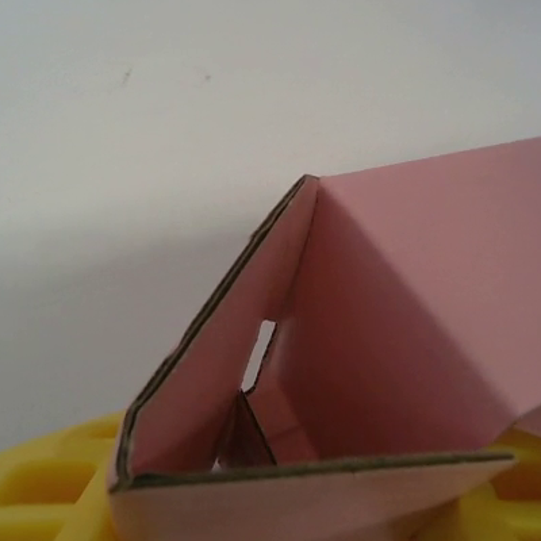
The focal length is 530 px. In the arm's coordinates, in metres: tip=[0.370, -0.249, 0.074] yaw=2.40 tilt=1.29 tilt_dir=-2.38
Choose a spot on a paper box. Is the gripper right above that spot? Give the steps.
Paper box: at (456, 298)
Going straight down, the gripper lands at: (236, 534)
Offset right in the picture ≈ 0.016 m
Offset up in the picture ≈ 0.001 m
Picture right, in the arm's axes = (cos(yaw), sin(yaw)) = (cos(2.40), sin(2.40)) = (-0.737, 0.675)
Picture up, in the arm's axes = (-sin(yaw), cos(yaw)) = (-0.675, -0.737)
Move = offset right * picture right + offset up * picture up = 0.016 * (-0.737, 0.675) + 0.001 * (-0.675, -0.737) = (-0.012, 0.010) m
Target = tip + move = (0.370, -0.249) + (-0.012, 0.010) = (0.358, -0.239) m
Length of the move = sqrt((-0.012)^2 + 0.010^2) = 0.016 m
Lined up (within 0.02 m)? 0.016 < 0.02, so yes
